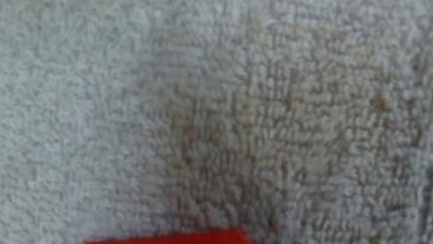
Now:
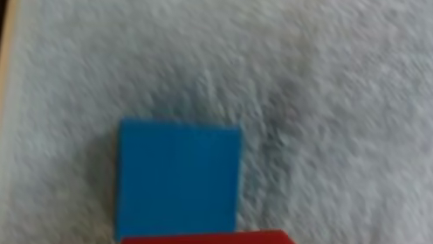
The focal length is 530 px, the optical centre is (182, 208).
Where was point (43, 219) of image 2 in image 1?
out of view
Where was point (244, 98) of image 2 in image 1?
out of view
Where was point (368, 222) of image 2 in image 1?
out of view
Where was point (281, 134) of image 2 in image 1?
out of view
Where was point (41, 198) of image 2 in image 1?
out of view
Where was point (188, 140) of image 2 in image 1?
out of view
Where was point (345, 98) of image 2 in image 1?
out of view
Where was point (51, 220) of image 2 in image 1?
out of view
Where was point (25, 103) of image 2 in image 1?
out of view
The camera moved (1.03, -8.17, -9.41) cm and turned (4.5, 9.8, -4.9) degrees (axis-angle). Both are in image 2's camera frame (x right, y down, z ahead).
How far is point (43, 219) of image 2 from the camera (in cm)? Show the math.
Match in image 1: out of view, so can't triangulate
Depth by eye ≈ 20.4 cm
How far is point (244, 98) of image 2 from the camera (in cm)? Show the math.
Match in image 1: out of view, so can't triangulate
Depth by eye ≈ 21.1 cm
